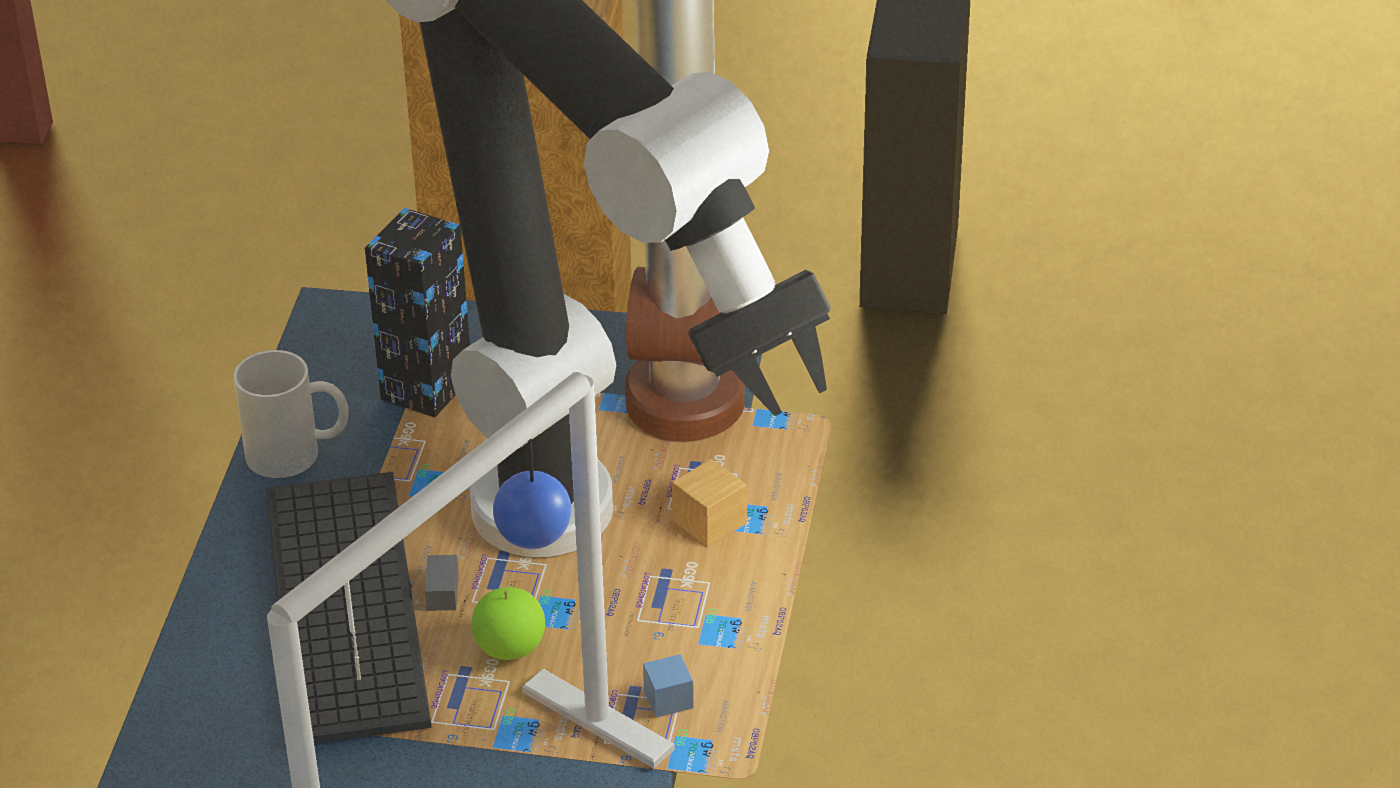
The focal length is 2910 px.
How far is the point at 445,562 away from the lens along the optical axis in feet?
9.35

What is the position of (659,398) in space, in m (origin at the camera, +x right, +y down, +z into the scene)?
(-0.042, 0.005, 3.027)

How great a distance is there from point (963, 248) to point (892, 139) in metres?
0.38

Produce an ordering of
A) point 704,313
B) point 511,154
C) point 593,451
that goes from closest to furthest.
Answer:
point 593,451
point 511,154
point 704,313

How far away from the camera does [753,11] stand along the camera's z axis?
16.814ft

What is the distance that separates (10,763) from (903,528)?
1252mm

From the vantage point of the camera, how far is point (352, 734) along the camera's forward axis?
2699 mm

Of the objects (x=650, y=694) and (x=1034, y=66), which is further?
(x=1034, y=66)

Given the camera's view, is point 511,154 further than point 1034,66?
No

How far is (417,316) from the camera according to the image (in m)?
2.98

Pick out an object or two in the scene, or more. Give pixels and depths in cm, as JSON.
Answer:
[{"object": "box", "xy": [417, 309], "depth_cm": 297.4}, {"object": "cube", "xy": [709, 502], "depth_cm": 287.3}]

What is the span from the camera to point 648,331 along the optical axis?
116.45 inches

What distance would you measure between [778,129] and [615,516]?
6.550ft

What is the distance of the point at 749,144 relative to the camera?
250.7cm

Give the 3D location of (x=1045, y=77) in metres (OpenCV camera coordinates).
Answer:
(0.588, -0.539, 4.952)

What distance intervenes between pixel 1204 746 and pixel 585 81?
1625mm

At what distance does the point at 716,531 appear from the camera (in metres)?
2.90

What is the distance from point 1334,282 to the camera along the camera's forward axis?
4.50m
